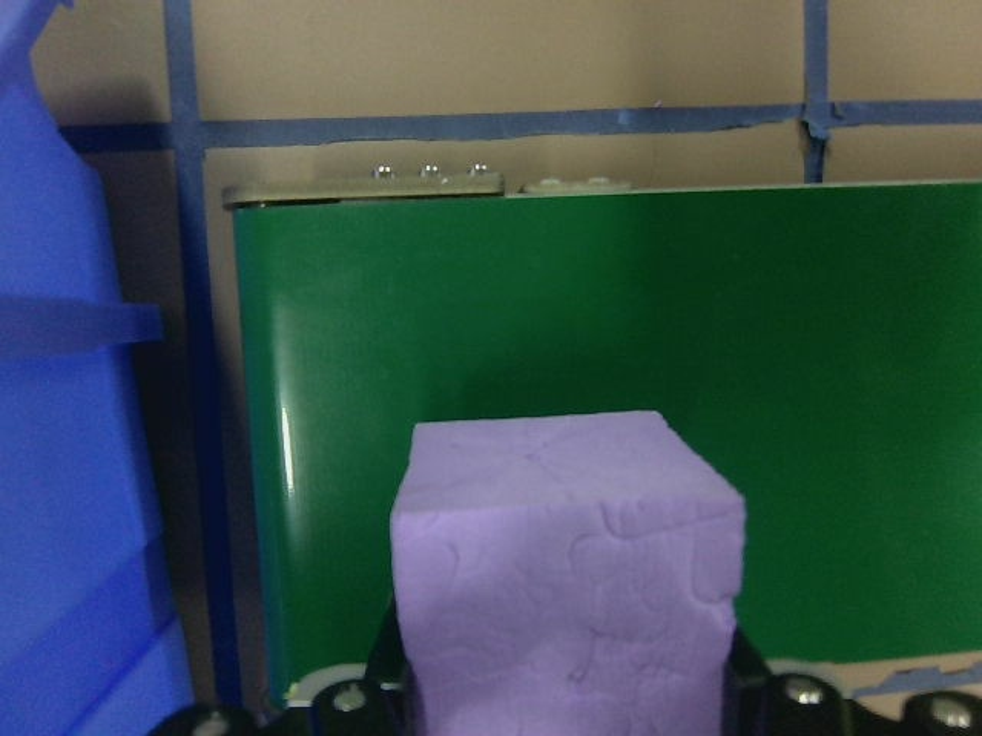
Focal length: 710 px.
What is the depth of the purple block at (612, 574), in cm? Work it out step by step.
True size ≈ 5.6 cm
Edges: (395, 574), (740, 574)
Size in pixels = 740 - 395 = 345 px
Distance from the camera = focal length × true size / size in pixels = 710 × 5.6 / 345 = 11.5 cm
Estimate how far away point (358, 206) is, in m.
0.201
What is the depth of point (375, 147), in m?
0.266
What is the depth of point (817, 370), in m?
0.216
